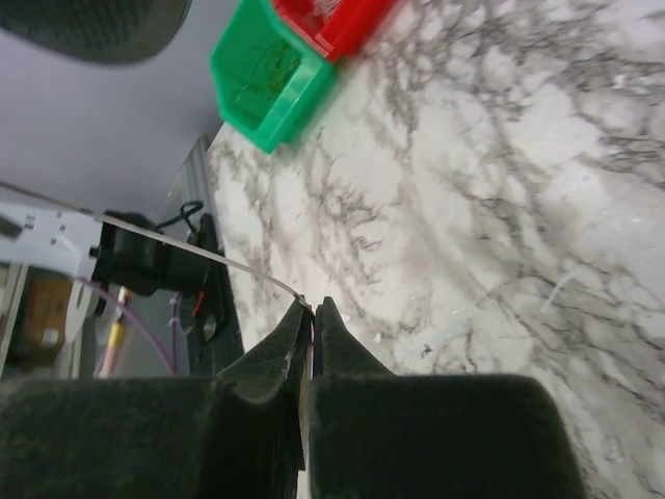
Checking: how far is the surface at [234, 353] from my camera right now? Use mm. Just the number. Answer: 473
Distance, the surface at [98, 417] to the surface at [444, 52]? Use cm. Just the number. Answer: 36.1
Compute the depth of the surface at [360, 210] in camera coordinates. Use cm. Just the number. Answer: 36.4
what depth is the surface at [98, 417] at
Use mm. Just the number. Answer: 32
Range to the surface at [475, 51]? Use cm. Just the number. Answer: 30.5
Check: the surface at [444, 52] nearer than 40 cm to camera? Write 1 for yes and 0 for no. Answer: 1
